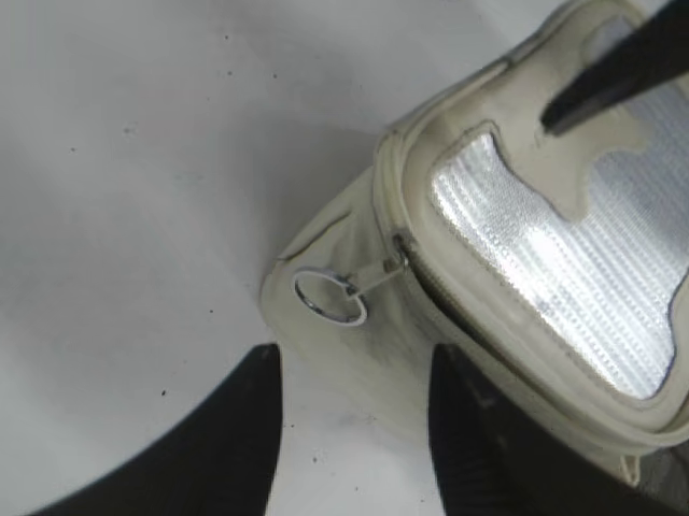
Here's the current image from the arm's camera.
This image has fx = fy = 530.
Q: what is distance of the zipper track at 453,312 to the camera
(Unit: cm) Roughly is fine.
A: Roughly 16 centimetres.
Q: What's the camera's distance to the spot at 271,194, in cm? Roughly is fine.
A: Roughly 30 centimetres.
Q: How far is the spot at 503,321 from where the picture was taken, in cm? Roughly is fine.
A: Roughly 17 centimetres.
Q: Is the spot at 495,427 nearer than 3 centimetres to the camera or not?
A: No.
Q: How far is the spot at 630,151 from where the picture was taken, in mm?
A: Roughly 218 millimetres.
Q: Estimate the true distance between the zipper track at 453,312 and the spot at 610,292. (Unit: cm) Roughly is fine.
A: Roughly 7 centimetres.
